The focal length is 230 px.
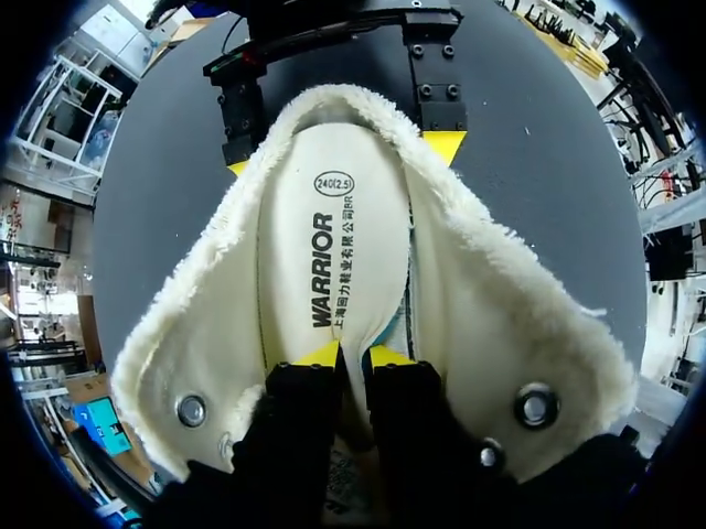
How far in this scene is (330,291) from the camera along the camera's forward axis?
10.0cm

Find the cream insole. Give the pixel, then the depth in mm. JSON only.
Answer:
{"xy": [319, 243], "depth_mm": 100}

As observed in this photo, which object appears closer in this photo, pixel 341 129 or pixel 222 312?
pixel 222 312

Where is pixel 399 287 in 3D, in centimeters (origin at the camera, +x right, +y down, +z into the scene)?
(1.9, 1.2, 9.7)

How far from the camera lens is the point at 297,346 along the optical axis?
0.098 meters

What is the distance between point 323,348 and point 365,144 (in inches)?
3.67

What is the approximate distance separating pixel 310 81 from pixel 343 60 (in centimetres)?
3.3

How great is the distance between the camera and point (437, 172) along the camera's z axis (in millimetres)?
65

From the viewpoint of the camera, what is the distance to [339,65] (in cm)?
13.2

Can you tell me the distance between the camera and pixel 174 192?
0.479 ft

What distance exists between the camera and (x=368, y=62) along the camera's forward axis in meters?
0.129

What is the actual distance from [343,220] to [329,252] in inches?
0.60

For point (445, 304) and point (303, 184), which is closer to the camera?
point (445, 304)

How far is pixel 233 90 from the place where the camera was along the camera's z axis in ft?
0.282

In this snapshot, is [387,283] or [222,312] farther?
[387,283]

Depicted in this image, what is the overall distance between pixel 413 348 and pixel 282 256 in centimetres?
6.9

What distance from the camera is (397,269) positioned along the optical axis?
97mm

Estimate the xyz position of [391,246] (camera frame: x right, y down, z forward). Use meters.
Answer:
(0.015, -0.005, 0.097)
